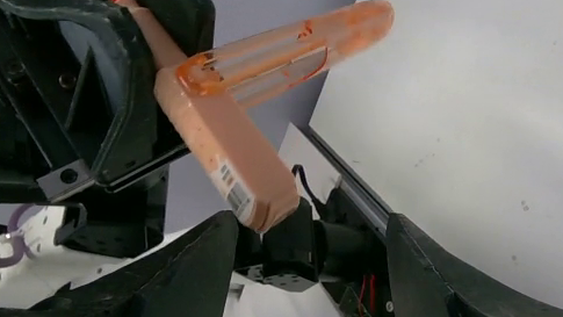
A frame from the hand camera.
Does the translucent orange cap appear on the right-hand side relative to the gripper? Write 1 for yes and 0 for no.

0

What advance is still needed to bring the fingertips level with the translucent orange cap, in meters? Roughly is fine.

0.02 m

